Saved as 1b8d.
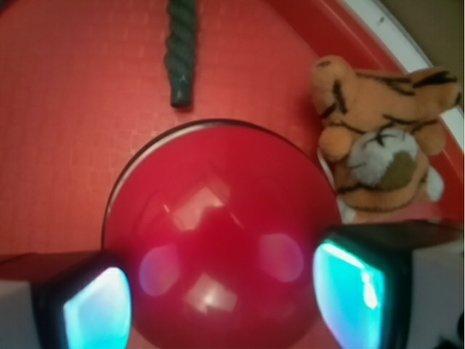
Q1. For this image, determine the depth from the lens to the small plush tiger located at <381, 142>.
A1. Roughly 7.3 cm.

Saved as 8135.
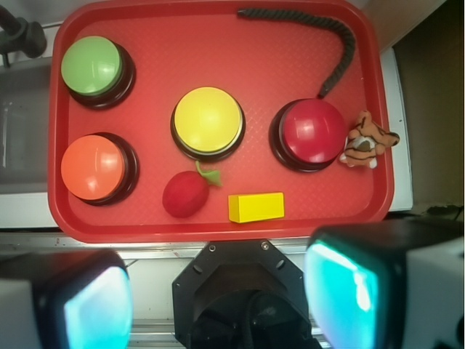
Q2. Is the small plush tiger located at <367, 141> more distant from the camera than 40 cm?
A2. No.

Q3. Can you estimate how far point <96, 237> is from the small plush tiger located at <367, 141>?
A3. Roughly 32.0 cm.

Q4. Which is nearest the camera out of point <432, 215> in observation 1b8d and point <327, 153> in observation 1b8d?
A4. Point <327, 153> in observation 1b8d.

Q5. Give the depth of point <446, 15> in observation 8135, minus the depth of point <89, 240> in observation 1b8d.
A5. 12.4 cm.

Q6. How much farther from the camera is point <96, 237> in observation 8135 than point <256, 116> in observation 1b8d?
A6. 16.3 cm.

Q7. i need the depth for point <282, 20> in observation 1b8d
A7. Roughly 11.0 cm.

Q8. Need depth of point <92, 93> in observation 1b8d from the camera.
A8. Roughly 10.1 cm.

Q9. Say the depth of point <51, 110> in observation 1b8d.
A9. Roughly 9.9 cm.

